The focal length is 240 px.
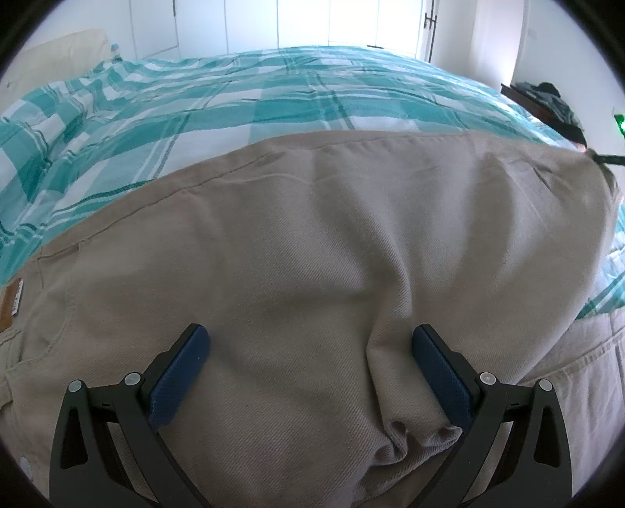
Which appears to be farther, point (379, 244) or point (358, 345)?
point (379, 244)

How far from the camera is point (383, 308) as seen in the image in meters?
0.095

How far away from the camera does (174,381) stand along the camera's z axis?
6.5 cm

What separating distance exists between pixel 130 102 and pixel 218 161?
528mm

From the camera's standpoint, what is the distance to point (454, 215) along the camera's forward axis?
12.9 cm

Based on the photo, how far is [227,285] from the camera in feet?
0.325

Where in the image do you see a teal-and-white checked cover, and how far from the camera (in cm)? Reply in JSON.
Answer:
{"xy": [219, 105], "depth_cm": 25.1}

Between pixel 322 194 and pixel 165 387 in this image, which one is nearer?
pixel 165 387

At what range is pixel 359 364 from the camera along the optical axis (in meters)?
0.082

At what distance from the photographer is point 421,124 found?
0.715 feet

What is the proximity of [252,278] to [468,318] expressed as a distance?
101 mm

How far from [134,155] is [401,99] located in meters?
0.343

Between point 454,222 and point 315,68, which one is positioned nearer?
point 454,222

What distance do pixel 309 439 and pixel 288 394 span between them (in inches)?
0.75

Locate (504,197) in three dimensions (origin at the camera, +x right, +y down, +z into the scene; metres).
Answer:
(0.152, -0.047, 0.138)

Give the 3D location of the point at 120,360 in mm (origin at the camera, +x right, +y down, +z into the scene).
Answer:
(-81, 44, 73)

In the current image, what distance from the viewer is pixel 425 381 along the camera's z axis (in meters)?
0.078

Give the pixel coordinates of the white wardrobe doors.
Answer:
(250, 23)

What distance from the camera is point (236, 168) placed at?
0.147 m

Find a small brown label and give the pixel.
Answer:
[12, 303]
